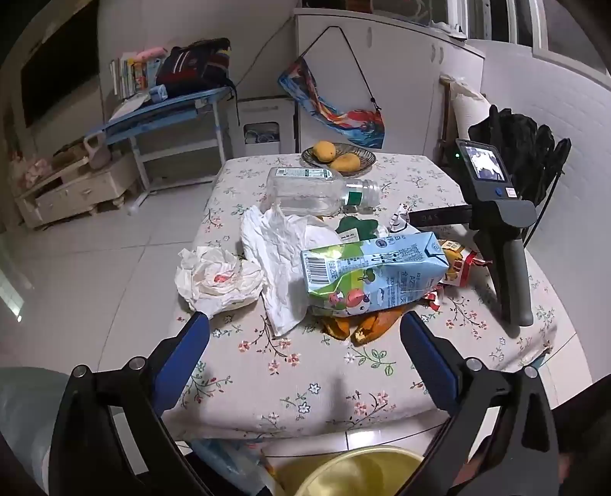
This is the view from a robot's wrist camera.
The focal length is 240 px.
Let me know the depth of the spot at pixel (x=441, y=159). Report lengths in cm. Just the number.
126.9
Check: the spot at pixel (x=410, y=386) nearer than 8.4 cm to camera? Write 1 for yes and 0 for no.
0
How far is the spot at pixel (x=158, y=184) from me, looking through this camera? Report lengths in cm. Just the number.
134.9
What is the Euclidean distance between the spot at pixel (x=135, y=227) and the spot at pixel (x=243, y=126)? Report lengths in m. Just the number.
0.804
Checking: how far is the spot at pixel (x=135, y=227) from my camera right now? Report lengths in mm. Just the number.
1044
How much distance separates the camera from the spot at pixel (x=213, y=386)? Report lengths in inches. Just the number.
6.2
